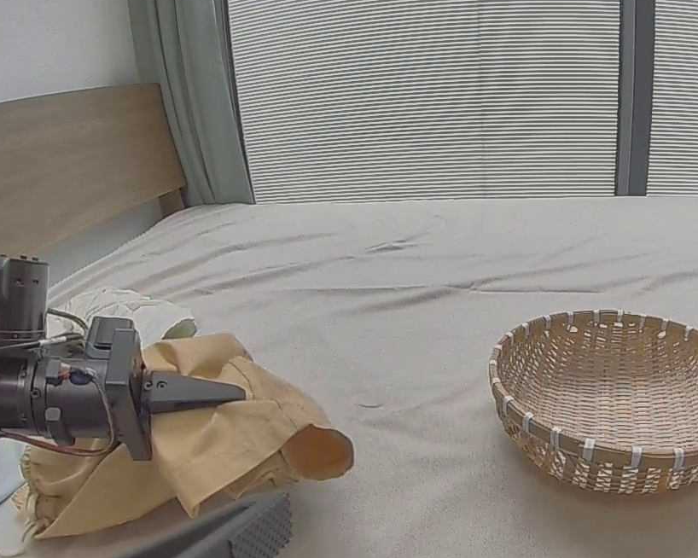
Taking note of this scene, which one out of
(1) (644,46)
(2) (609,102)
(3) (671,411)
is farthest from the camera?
(2) (609,102)

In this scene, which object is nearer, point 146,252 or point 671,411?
point 671,411

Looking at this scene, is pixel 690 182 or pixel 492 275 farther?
pixel 690 182

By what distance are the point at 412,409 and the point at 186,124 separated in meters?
1.437

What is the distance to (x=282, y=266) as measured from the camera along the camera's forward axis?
3.280ft

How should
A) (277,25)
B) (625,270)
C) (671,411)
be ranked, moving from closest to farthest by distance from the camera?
(671,411) < (625,270) < (277,25)

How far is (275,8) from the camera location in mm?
1456

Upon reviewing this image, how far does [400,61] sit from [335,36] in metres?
0.243

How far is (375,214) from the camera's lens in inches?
50.78

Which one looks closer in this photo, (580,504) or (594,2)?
(580,504)

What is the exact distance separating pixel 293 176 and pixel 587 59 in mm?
1099

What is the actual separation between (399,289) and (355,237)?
0.352 meters

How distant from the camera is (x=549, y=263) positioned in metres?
0.803

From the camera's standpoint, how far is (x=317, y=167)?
1.614 metres

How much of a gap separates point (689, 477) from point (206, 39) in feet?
5.549

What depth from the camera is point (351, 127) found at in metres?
1.518

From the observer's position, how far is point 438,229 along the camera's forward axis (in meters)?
1.094

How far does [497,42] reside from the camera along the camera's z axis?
1.248 meters

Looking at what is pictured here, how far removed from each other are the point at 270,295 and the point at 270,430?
1.845ft

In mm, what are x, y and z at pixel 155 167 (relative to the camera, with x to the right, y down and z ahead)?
(-698, -382, 1576)

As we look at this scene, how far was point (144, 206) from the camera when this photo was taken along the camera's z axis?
1.614m

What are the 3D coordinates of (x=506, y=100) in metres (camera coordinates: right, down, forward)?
(0.480, -0.583, 1.307)

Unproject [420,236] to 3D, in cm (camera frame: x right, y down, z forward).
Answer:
(16.7, -10.2, 105.8)
